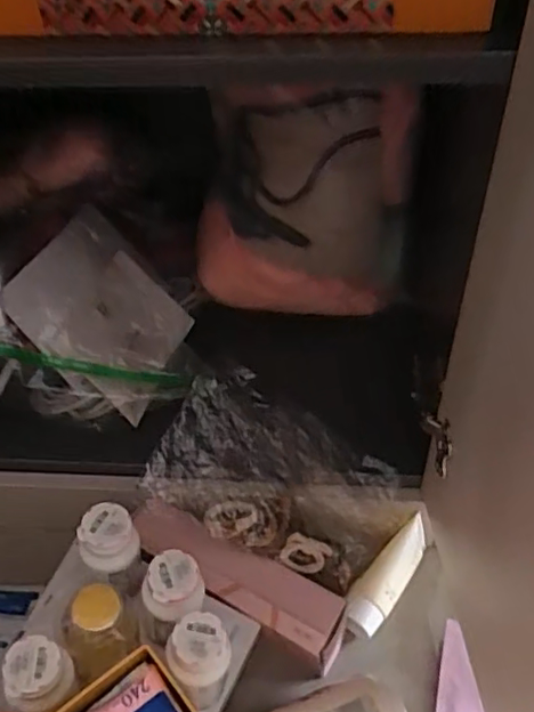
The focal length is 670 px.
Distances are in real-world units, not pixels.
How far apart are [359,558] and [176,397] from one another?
0.847 feet

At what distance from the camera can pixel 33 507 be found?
2.412 feet

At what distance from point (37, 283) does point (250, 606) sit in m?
0.384

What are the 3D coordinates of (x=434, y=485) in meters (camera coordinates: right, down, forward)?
(0.163, 0.127, 0.651)

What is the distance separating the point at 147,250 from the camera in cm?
88.2

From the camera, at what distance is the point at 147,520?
63.6 cm

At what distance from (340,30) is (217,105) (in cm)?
31.5

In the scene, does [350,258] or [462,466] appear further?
[350,258]

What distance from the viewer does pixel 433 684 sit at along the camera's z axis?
63.3cm

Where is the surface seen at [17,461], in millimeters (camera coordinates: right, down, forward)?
(-273, 116, 724)

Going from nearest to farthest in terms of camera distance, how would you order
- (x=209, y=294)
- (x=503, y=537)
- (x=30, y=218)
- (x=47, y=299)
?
(x=503, y=537) < (x=47, y=299) < (x=30, y=218) < (x=209, y=294)

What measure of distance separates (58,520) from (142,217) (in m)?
0.394

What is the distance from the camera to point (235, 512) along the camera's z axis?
65.2 centimetres

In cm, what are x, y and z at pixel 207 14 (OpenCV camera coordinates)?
(-3.8, -21.4, 42.8)

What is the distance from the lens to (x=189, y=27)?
439 millimetres

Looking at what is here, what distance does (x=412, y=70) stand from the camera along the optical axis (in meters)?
0.427

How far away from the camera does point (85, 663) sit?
1.671 ft

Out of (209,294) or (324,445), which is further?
(209,294)

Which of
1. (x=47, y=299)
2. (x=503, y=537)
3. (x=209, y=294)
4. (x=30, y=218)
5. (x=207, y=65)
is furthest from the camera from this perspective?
(x=209, y=294)

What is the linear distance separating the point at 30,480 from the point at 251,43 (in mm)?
504

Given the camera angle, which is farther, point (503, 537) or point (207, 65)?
point (503, 537)

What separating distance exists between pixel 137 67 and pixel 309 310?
46.0cm

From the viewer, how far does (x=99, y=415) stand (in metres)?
0.732
